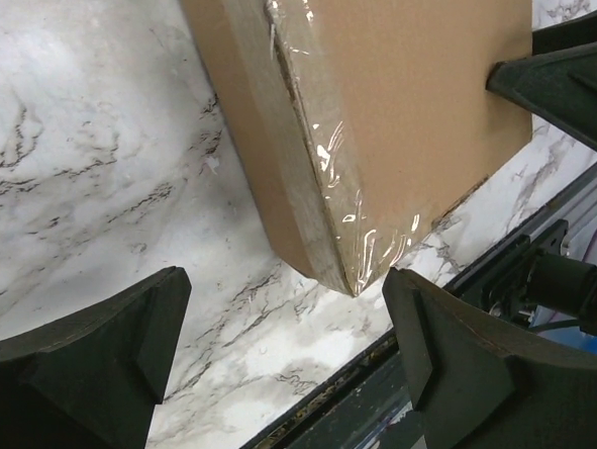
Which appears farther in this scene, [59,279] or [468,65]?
[468,65]

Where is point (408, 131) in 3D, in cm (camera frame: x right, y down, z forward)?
(5.0, -4.2, 18.0)

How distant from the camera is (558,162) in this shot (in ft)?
1.52

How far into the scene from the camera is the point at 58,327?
0.291 feet

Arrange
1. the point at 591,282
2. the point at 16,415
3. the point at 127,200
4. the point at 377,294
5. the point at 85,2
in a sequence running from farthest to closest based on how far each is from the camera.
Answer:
the point at 591,282 → the point at 377,294 → the point at 127,200 → the point at 85,2 → the point at 16,415

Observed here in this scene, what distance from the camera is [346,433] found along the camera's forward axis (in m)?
0.32

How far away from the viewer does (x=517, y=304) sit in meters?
0.46

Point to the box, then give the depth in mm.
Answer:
(403, 91), 172 mm

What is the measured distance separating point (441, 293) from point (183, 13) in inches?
6.04

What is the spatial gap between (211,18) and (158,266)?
0.11 meters

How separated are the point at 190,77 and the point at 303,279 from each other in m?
0.13

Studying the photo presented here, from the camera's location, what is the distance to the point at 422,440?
1.300 ft

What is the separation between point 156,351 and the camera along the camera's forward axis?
11.8cm

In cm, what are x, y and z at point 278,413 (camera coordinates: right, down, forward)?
(-1.3, 12.5, 26.2)

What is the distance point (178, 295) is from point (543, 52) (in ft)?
0.95

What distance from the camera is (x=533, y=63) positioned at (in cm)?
20.0

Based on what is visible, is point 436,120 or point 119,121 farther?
point 436,120

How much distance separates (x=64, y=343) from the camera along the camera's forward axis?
0.255ft
